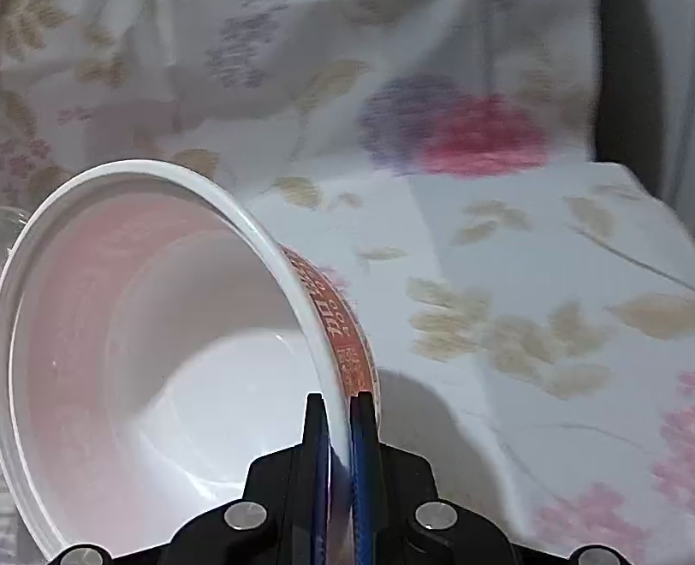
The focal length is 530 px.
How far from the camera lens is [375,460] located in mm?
91

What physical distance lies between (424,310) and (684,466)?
0.160 metres

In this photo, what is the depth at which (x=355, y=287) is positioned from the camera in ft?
1.036

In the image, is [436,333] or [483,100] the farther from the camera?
[483,100]

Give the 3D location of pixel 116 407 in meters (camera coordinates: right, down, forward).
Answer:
(-0.085, 0.046, 0.178)

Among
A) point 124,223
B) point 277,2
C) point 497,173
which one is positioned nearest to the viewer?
point 124,223

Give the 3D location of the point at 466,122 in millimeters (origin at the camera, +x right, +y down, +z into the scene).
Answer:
(90, -121, 381)

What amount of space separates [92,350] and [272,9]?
0.256 m

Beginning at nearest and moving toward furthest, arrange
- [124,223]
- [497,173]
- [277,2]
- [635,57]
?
[124,223] → [277,2] → [497,173] → [635,57]

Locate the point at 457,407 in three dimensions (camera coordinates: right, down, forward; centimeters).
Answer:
(5.2, 5.8, 23.9)

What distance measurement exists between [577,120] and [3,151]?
45.5 centimetres

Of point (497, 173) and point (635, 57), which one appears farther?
point (635, 57)

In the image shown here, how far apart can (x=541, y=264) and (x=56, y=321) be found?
9.71 inches

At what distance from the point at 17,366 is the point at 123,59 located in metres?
0.252

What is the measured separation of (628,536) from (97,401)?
0.700ft

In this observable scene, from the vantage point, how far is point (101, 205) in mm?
148

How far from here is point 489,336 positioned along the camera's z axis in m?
0.264

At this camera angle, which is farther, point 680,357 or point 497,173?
point 497,173

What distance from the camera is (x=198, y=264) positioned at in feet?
0.548

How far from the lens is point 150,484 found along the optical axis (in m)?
0.172

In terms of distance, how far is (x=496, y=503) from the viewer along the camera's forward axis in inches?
7.91

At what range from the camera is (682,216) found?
470mm

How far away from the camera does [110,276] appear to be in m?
0.168
